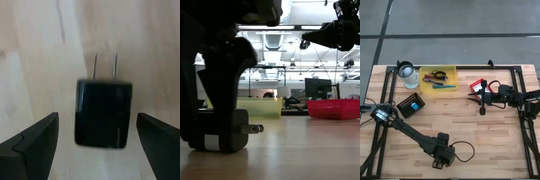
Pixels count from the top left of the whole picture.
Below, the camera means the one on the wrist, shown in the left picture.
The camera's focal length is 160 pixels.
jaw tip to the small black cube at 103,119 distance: 0.9 cm
